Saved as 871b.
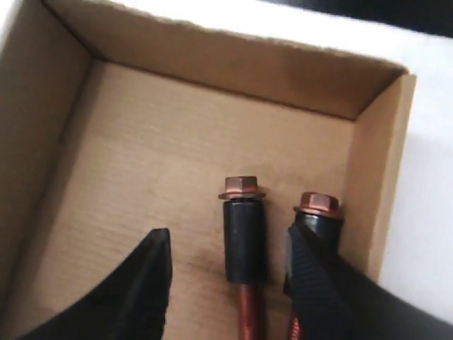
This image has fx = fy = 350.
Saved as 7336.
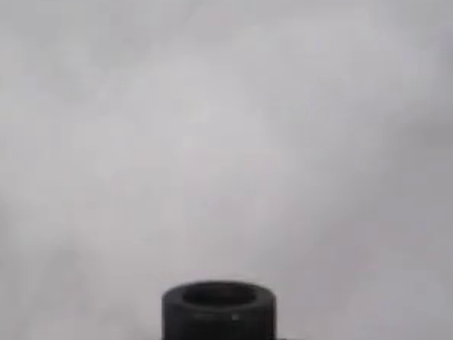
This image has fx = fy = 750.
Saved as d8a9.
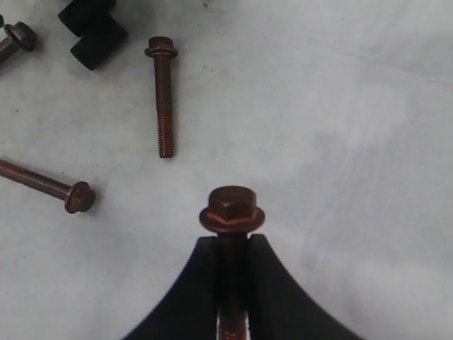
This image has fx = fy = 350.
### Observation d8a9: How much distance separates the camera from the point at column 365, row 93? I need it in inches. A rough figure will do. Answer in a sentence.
The camera is 8 inches from the point at column 365, row 93.

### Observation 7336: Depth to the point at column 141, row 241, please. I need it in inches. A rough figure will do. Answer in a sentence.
The depth is 12 inches.

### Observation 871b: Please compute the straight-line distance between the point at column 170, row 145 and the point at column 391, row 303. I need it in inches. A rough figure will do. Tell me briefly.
approx 6 inches

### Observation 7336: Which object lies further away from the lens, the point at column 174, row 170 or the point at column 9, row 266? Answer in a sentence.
The point at column 174, row 170 is the farther one.

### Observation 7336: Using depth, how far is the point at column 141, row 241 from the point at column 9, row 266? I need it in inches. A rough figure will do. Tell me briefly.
Close to 2 inches.

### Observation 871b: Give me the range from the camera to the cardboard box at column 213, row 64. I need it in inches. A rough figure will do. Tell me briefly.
About 7 inches from the camera.

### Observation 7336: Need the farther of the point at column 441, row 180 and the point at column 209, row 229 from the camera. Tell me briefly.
The point at column 441, row 180, I'd say.

